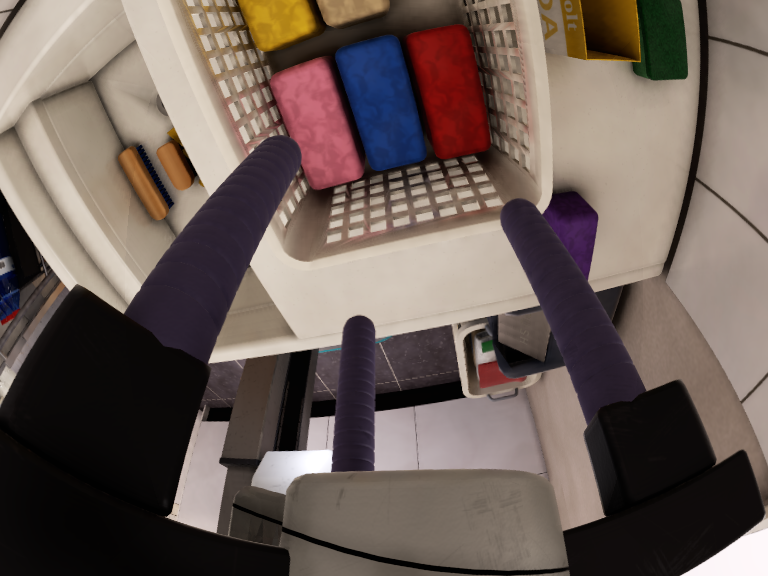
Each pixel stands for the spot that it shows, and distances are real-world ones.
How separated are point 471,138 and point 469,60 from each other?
0.065 m

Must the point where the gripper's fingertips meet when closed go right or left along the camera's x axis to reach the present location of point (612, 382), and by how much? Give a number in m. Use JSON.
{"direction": "right", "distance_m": 0.049}

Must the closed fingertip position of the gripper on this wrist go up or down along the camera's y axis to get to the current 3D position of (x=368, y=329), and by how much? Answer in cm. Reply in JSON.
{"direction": "down", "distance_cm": 4.3}

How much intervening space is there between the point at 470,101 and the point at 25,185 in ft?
2.288

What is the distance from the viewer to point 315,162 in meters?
0.255

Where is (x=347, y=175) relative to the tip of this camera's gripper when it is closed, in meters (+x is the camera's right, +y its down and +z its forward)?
(-0.032, -0.071, 0.125)

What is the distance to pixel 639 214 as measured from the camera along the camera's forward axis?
352 millimetres

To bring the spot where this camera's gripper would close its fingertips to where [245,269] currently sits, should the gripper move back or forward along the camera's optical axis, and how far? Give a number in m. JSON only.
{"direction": "back", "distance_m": 0.075}

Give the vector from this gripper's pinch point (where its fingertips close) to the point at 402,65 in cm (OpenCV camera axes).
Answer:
(1.2, -14.1, 6.6)

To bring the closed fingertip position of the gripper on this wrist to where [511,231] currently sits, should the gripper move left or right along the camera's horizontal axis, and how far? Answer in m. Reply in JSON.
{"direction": "right", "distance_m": 0.045}

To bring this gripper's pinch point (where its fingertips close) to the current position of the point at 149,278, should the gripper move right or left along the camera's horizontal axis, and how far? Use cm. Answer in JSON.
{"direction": "left", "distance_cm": 4.1}

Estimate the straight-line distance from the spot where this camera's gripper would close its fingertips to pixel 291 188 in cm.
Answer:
16.0

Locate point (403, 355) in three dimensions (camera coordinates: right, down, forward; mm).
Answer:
(108, 375, 1807)

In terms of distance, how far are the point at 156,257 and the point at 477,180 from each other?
62.2cm

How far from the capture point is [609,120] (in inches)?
10.76

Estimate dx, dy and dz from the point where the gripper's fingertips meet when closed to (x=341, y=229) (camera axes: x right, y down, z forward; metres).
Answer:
(-0.036, -0.025, 0.127)

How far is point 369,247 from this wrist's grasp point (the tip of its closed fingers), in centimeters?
10.3

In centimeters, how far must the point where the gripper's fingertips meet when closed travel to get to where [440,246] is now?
26.3

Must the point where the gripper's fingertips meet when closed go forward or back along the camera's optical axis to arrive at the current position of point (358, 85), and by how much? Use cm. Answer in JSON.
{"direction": "forward", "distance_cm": 7.5}

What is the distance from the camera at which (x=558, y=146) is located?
11.86 inches
